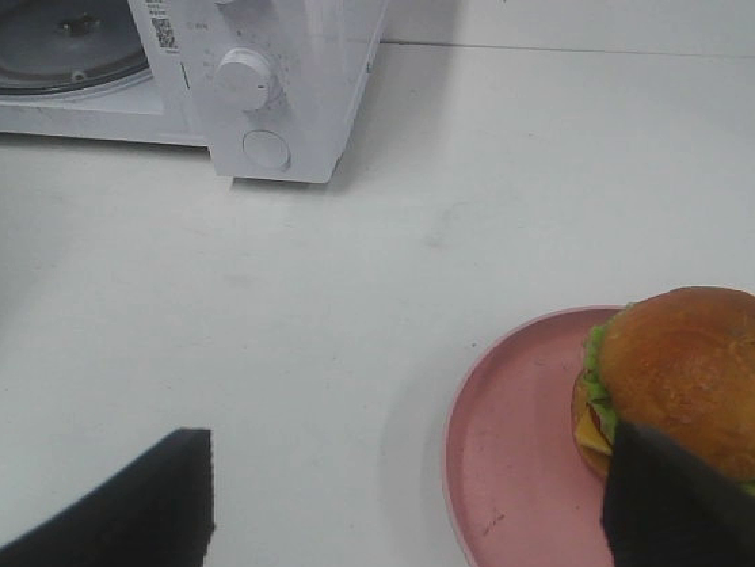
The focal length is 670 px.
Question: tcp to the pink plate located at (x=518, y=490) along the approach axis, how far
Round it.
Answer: Along the gripper's pointing direction, the pink plate located at (x=518, y=490) lies ahead of the fingertips by 21 cm.

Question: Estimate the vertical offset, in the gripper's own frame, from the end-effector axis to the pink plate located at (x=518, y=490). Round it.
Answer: To bring the jaws onto the pink plate located at (x=518, y=490) vertically in the wrist view, the gripper should travel 16 cm down.

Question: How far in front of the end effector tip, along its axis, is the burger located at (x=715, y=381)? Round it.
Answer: Only counting the approach direction, the burger located at (x=715, y=381) is forward of the fingertip plane by 17 cm.

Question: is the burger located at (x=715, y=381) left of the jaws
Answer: nope

